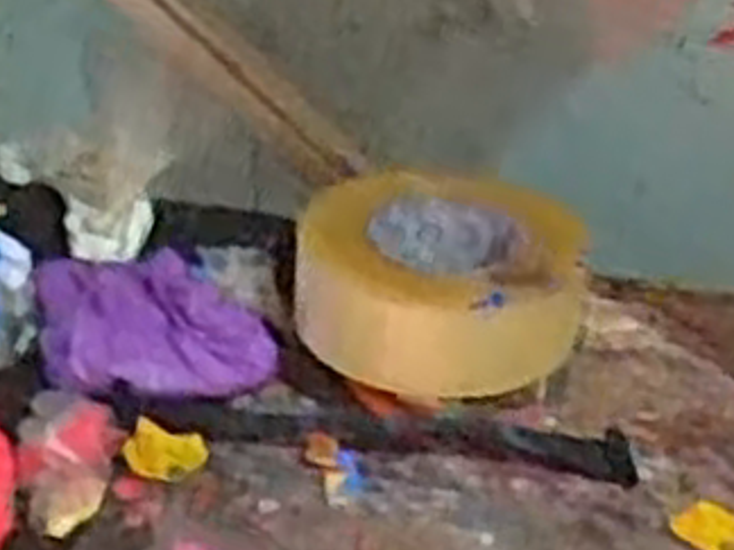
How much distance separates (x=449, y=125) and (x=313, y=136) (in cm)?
33.8

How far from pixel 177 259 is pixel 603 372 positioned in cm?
22.7

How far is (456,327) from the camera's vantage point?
73.9 cm

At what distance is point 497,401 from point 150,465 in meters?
0.160

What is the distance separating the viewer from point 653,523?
71.8 centimetres

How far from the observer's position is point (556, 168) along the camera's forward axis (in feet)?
3.994

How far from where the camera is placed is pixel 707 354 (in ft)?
2.727

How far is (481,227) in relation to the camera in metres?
0.821

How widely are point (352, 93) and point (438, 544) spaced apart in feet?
1.812

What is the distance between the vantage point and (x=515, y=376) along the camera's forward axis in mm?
754

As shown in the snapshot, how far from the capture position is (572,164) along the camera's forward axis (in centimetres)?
121.4

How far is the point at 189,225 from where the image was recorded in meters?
0.929

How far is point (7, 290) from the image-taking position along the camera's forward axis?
2.764 feet

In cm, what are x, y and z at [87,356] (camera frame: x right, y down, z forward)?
(-13.2, 3.8, 79.7)

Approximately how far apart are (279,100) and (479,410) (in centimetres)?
21.4

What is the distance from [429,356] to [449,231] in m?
0.095

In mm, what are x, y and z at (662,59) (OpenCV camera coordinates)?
(214, -157, 1138)

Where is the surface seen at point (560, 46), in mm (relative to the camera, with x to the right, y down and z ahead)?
(140, -166, 1147)
